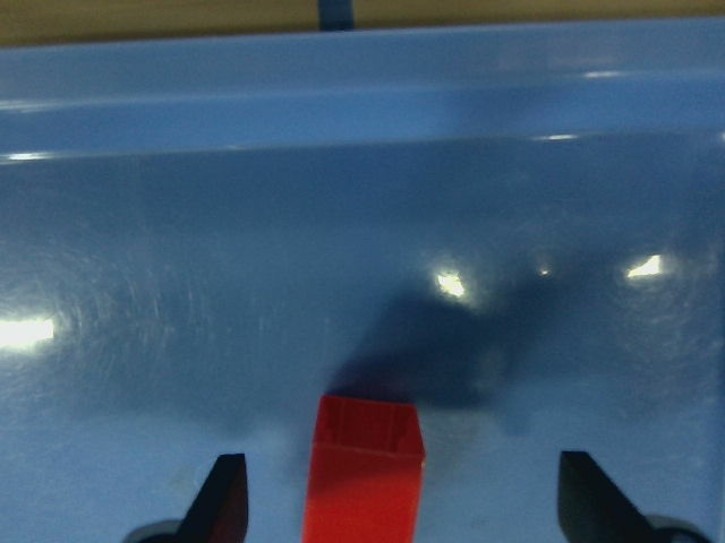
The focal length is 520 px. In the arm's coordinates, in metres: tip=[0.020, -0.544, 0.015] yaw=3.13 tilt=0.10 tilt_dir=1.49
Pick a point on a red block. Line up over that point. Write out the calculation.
Red block: at (368, 455)
Where the gripper would land: (405, 461)
Gap right in the image ≈ -0.011 m
Gap up in the image ≈ 0.011 m
Image right, in the arm's axes = (cos(yaw), sin(yaw)) = (cos(3.13), sin(3.13)) = (-1.000, 0.012)
Image up, in the arm's axes = (-sin(yaw), cos(yaw)) = (-0.012, -1.000)
Move = gap right × image right + gap up × image up = -0.011 × (-1.000, 0.012) + 0.011 × (-0.012, -1.000) = (0.011, -0.011) m
Target = tip + move = (0.020, -0.544) + (0.011, -0.011) = (0.031, -0.555) m
Length of the move = √(0.011² + (-0.011)²) = 0.016 m
Lined up before moving (within 0.02 m)? 0.016 < 0.02, so yes
